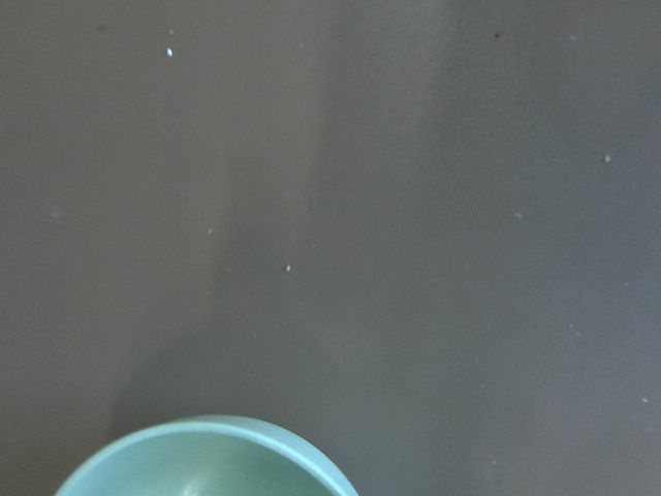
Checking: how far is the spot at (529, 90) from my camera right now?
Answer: Estimated at 22.2 cm.
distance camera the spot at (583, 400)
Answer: It's roughly 21.7 cm from the lens.
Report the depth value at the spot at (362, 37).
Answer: The depth is 23.2 cm.
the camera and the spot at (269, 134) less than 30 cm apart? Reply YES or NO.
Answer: YES
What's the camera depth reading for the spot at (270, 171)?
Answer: 23.6 cm from the camera.
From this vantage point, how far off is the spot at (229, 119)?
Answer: The spot at (229, 119) sits about 23.9 cm away.
